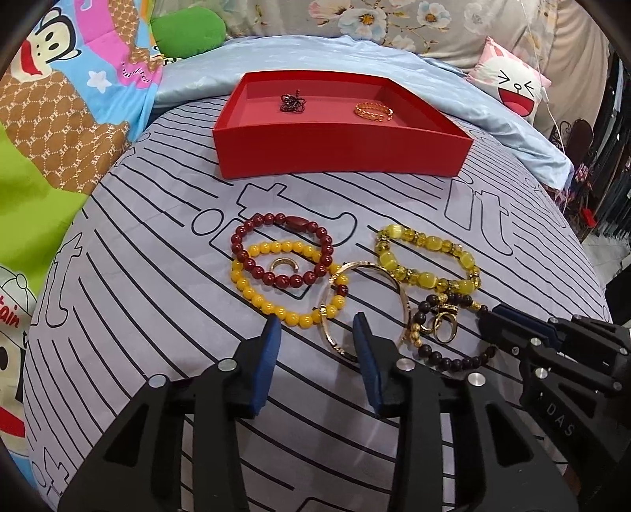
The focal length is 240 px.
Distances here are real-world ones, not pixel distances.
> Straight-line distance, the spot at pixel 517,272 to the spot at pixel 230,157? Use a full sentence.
Measured point to point, the spot at pixel 517,272 and the spot at pixel 230,157 are 26.1 centimeters apart.
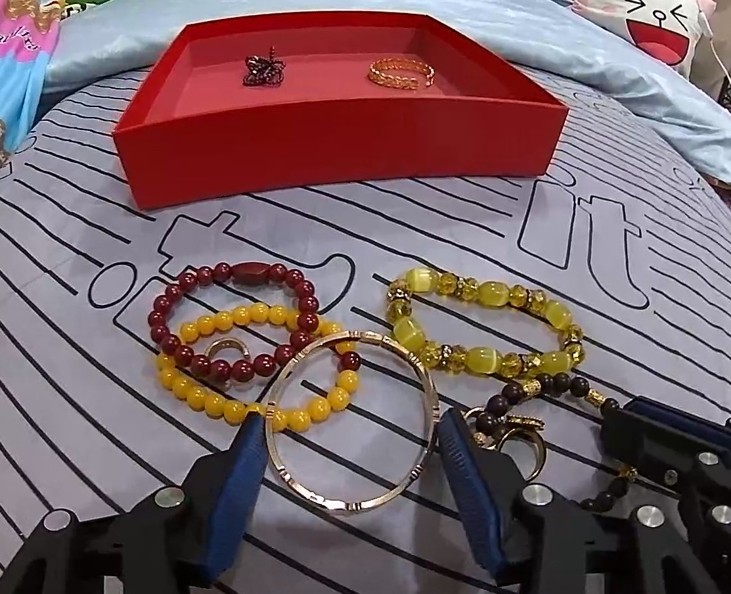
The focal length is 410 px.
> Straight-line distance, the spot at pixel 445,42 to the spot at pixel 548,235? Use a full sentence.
Measured point to point, the spot at pixel 445,42 and the spot at pixel 548,235 are 23.1 centimeters apart.
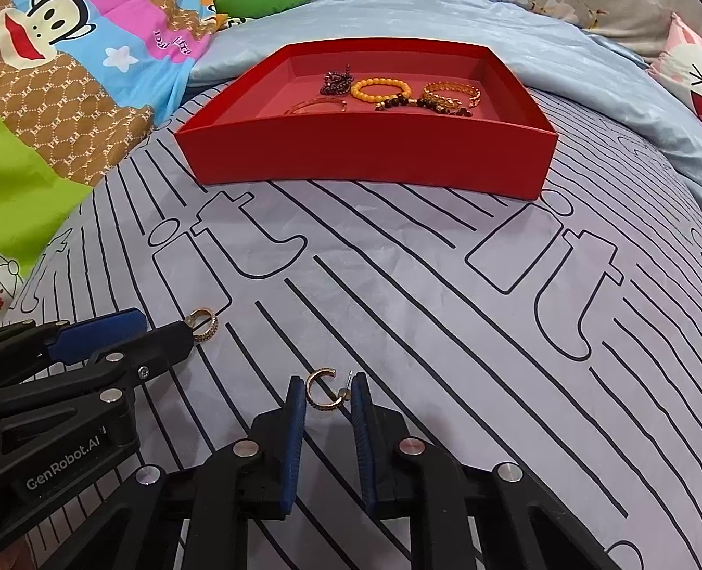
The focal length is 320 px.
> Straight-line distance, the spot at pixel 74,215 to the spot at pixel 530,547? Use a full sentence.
Measured point to point, the spot at pixel 74,215 and the spot at pixel 530,547 are 39.4 centimeters apart.
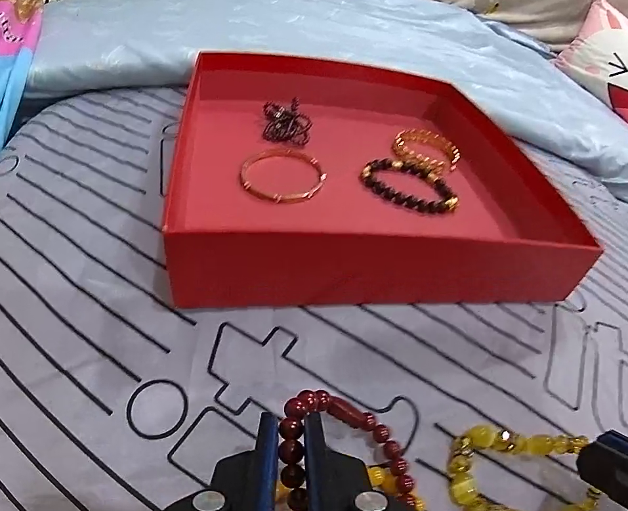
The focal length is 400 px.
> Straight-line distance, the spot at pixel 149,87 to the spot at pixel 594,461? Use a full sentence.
Measured point to point, the spot at pixel 149,87 and the spot at pixel 594,461 are 43.0 centimeters apart.
